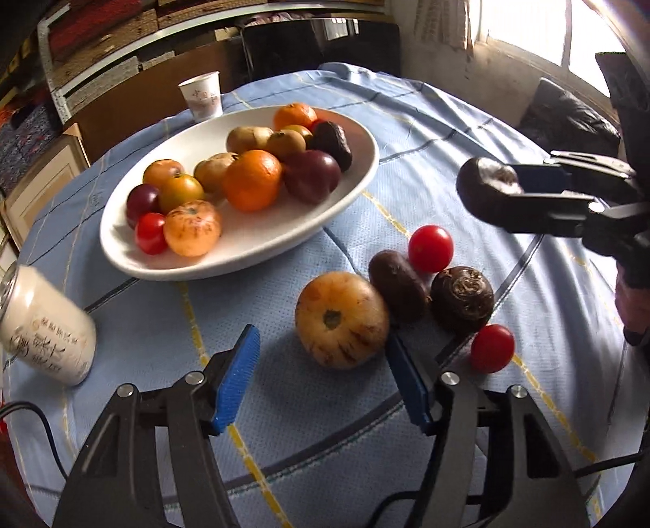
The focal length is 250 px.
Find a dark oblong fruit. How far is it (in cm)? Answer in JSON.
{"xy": [398, 286], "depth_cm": 11.1}
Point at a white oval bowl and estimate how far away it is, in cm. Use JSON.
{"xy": [122, 252], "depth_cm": 14.1}
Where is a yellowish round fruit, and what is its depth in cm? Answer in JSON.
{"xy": [341, 321], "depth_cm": 10.6}
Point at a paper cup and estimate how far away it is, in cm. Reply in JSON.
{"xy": [202, 96], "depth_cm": 30.7}
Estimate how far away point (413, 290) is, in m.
0.110
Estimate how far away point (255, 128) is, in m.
0.192
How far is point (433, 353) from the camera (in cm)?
12.3
